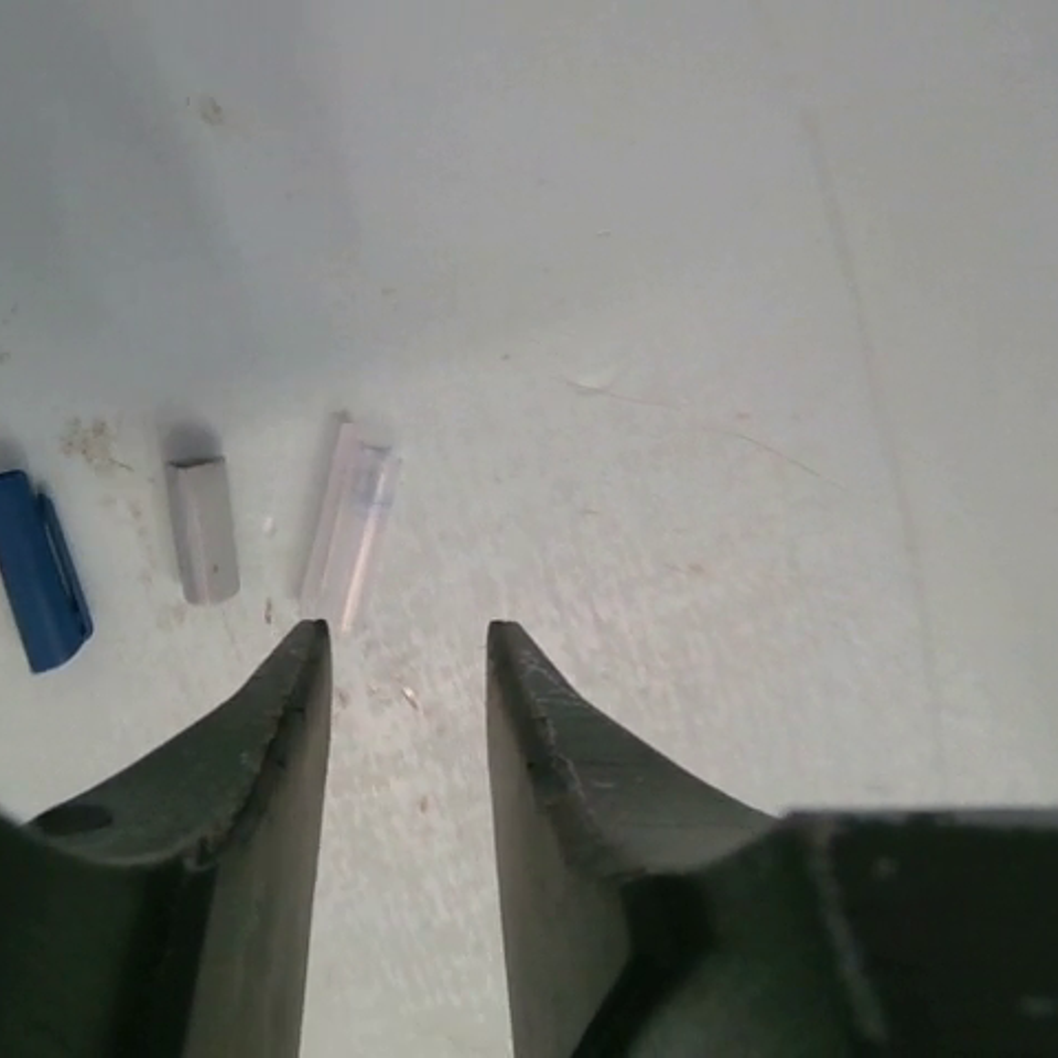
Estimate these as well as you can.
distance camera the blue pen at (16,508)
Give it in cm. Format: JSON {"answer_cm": 19.0}
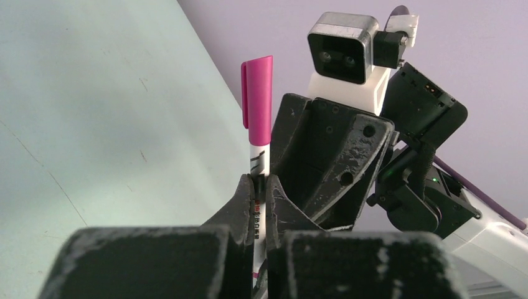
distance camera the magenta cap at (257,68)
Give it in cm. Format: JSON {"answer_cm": 11.7}
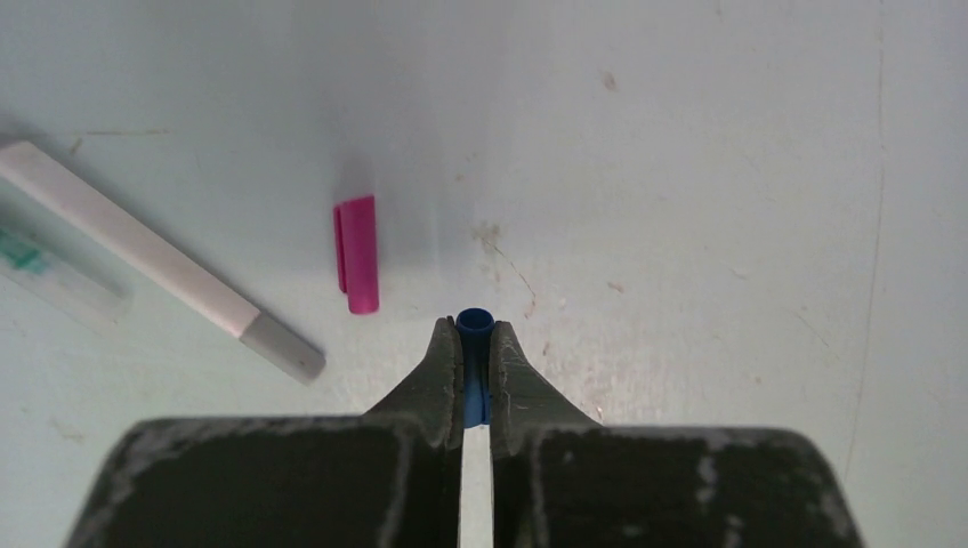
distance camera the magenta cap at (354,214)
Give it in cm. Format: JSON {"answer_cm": 16.5}
